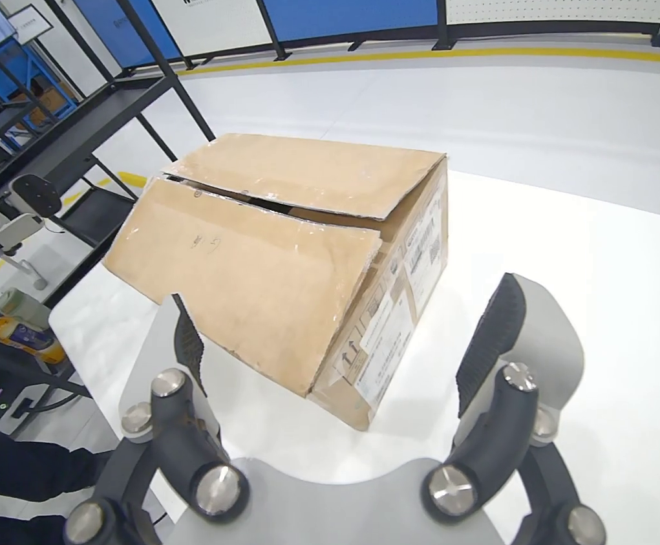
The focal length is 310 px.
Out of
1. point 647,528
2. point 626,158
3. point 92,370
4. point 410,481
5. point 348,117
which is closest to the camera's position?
point 410,481

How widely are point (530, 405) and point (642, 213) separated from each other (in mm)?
449

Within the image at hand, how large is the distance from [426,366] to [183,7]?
12.755 ft

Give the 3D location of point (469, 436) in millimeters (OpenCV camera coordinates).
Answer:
(30, 36, 67)

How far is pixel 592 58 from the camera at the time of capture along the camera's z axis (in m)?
1.43

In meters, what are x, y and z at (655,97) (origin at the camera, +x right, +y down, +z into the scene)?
(1.452, -0.777, 1.174)

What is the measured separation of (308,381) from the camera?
19.6 centimetres

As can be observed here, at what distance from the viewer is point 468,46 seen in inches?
73.87

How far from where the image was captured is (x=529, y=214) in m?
0.39

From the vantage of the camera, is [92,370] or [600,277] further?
[92,370]

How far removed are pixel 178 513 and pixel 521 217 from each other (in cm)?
52.5

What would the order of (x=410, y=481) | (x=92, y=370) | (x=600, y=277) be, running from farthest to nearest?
(x=92, y=370)
(x=600, y=277)
(x=410, y=481)

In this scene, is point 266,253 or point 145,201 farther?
point 145,201

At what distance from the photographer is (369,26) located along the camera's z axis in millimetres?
2187

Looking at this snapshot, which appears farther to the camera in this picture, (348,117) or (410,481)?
(348,117)

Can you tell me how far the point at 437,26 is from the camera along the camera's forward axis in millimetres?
1941

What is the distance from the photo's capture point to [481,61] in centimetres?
174.0

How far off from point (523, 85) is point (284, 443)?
1955 mm

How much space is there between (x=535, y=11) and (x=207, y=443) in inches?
95.70

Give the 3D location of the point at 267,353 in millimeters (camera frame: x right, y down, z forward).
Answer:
(-43, 55, 215)

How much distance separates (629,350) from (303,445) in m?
0.34

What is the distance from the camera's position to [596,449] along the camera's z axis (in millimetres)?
248

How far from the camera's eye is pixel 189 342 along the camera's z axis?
10.4 centimetres
